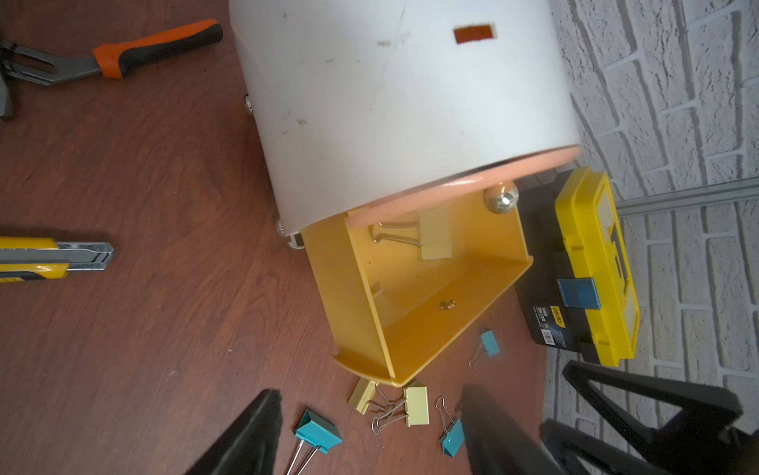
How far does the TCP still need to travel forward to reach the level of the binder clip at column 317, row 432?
Around 4.4 in.
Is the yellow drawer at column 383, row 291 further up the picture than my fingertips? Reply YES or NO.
YES.
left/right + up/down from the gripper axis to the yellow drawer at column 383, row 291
Right 0.3 in, down 2.6 in.
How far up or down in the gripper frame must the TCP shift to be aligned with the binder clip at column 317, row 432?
Down 8.8 in.
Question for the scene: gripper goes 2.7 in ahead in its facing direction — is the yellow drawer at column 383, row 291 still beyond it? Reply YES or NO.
YES.
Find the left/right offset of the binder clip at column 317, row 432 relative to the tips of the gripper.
Left 2.5 in.
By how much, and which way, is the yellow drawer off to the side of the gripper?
Right 0.3 in.
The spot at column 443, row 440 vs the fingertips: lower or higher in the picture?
Lower.
